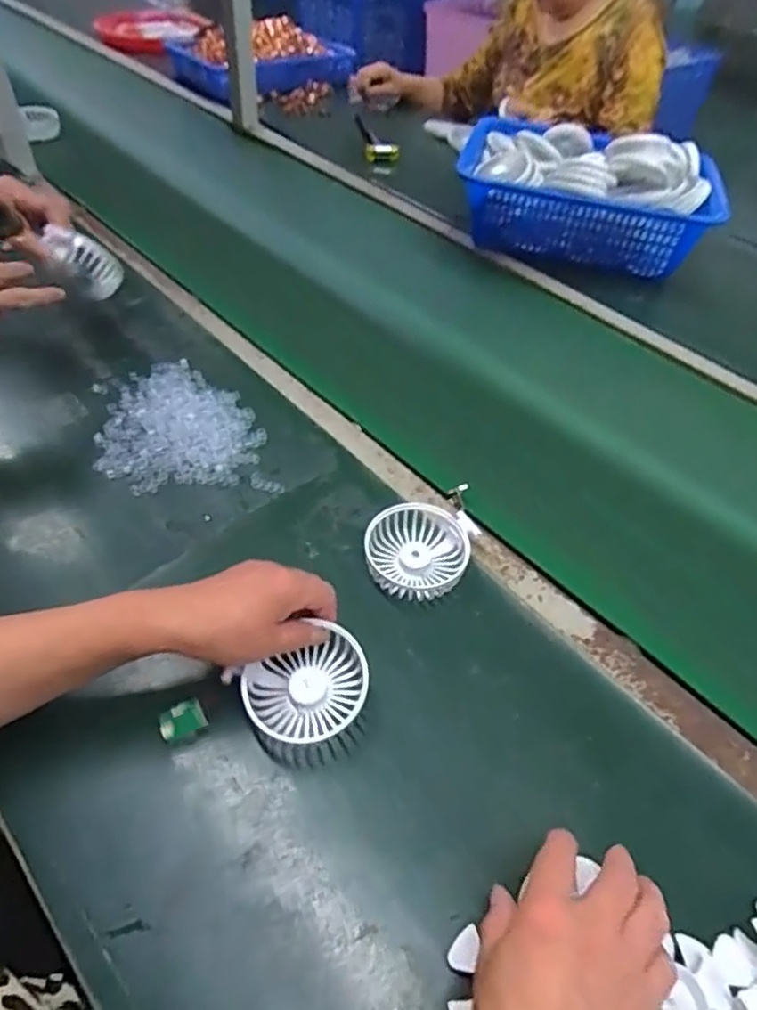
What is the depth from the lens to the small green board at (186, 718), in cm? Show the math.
Opposite edges: (159, 732), (204, 712)
Physical span across the line of sight ~ 3.5 cm
Apparent span = sqrt((204 - 159)**2 + (732 - 712)**2) = 49 px
Focal length ~ 640 px
Distance from the camera = focal length * physical span / apparent span = 640 * 3.5 / 49 = 45.7 cm
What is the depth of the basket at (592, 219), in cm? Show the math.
Opposite edges: (456, 170), (729, 216)
Physical span across the line of sight ~ 43.1 cm
Apparent span = sqrt((729 - 456)**2 + (216 - 170)**2) = 277 px
Distance from the camera = focal length * physical span / apparent span = 640 * 43.1 / 277 = 99.6 cm
